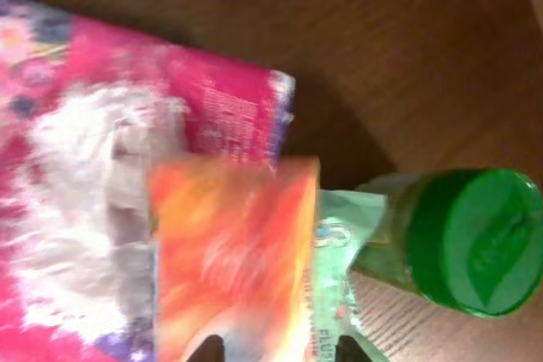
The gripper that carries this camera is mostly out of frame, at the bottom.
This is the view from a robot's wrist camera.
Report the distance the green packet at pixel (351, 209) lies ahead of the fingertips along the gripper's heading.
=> 9.3 cm
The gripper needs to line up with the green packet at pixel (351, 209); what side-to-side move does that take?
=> right by 3.5 cm
